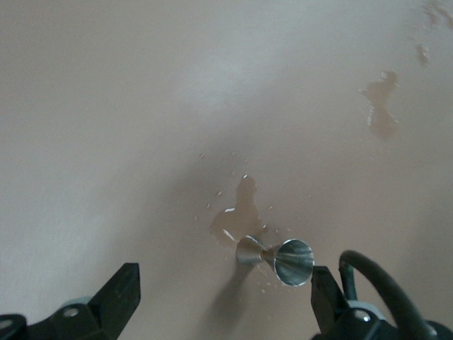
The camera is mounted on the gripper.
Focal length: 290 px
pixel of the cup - column 281, row 257
